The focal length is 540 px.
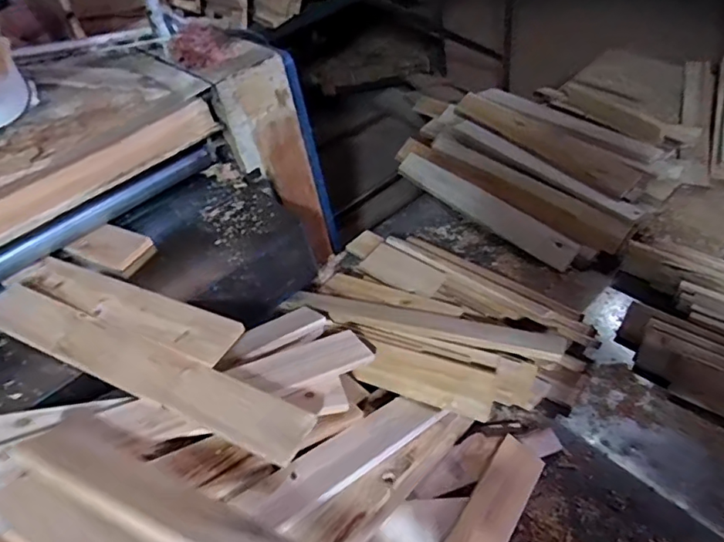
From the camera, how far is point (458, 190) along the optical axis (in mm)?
1219

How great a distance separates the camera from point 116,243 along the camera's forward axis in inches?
34.43

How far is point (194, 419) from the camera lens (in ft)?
2.096

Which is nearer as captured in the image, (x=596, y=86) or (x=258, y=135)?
(x=258, y=135)

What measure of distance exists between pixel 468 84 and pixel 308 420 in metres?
2.321

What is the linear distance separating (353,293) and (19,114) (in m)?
0.540

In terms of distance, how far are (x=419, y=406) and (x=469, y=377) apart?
0.086 meters

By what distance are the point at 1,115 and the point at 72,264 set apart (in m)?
0.224

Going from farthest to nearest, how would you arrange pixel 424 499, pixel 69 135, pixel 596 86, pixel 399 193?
pixel 399 193, pixel 596 86, pixel 69 135, pixel 424 499

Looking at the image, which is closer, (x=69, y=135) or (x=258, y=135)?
(x=69, y=135)

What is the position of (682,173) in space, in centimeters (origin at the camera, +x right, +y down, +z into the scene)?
(66.4, -20.2, 108.2)

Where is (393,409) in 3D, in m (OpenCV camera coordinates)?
(0.046, 0.199, 0.760)

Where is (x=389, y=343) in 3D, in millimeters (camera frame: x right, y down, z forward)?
(43, 111, 814)

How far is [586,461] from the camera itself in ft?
2.520

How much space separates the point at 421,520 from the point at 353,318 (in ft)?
1.089

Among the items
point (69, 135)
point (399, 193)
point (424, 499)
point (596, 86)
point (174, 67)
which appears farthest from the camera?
point (399, 193)

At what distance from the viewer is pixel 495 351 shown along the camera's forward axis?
771 mm

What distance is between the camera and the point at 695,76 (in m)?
1.320

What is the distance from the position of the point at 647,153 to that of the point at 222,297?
2.836 feet

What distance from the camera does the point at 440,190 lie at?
4.090 ft

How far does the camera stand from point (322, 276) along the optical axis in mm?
1127

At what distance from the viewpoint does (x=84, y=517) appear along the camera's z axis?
0.499 m

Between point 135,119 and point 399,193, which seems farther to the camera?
point 399,193
